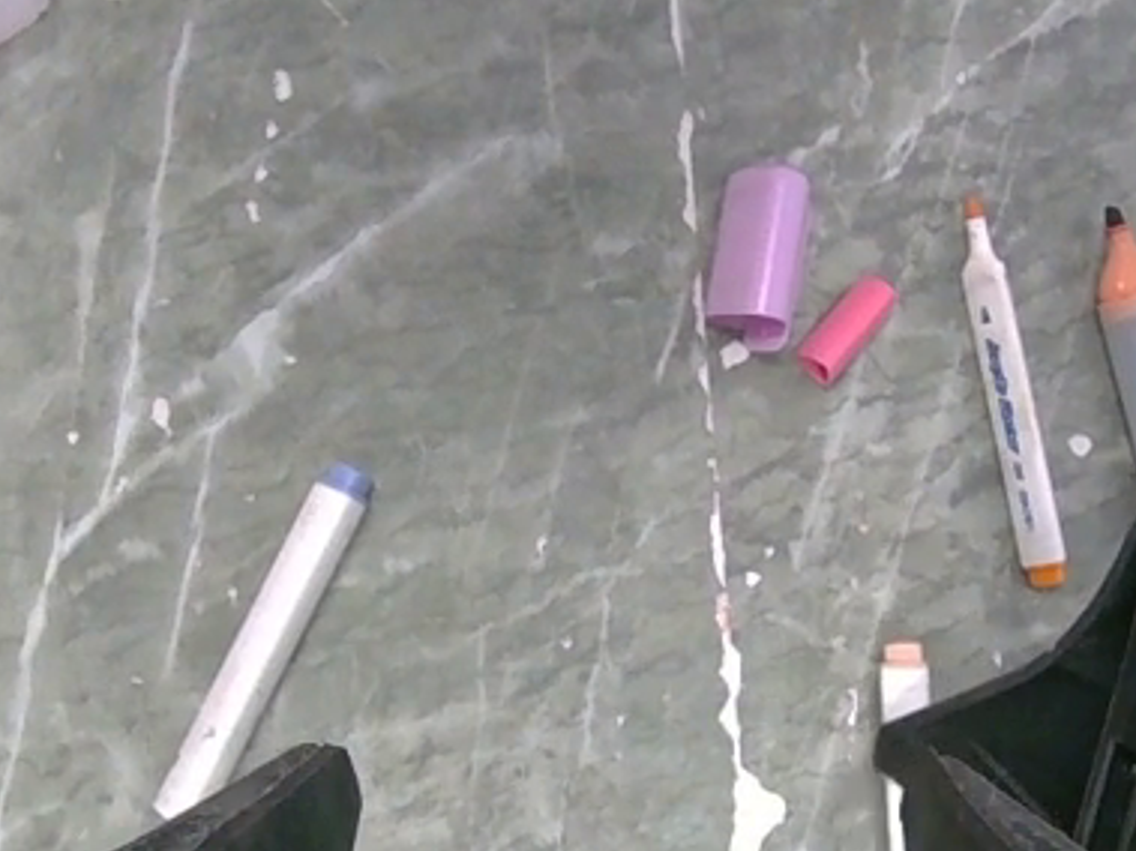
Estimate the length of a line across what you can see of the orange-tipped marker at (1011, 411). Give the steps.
True size ≈ 11.3 cm
Endpoints: (965, 200), (1051, 589)
Size in the image = √((1051 - 965)² + (589 - 200)²) = 398 px
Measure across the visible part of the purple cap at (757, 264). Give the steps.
True size ≈ 4.5 cm
Endpoints: (745, 344), (774, 166)
Size in the image = √((774 - 745)² + (344 - 166)²) = 180 px
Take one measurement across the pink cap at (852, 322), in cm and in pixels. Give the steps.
True size ≈ 3.4 cm
Endpoints: (809, 371), (889, 282)
Size in the image = √((889 - 809)² + (371 - 282)²) = 120 px
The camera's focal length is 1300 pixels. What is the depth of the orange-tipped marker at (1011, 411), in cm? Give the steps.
Depth = focal length · true size / size in the image = 1300 · 11.3 / 398 = 36.9 cm
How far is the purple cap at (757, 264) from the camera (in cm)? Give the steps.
Depth = focal length · true size / size in the image = 1300 · 4.5 / 180 = 32.5 cm
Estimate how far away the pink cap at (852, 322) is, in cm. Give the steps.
Depth = focal length · true size / size in the image = 1300 · 3.4 / 120 = 36.8 cm
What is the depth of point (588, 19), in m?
0.328
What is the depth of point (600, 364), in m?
0.335
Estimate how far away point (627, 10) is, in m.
0.331
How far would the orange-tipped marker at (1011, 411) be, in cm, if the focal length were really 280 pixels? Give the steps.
Depth = focal length · true size / size in the image = 280 · 11.3 / 398 = 7.9 cm
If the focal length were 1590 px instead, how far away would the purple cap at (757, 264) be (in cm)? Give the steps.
Depth = focal length · true size / size in the image = 1590 · 4.5 / 180 = 39.8 cm
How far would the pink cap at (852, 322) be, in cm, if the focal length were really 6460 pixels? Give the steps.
Depth = focal length · true size / size in the image = 6460 · 3.4 / 120 = 183.0 cm
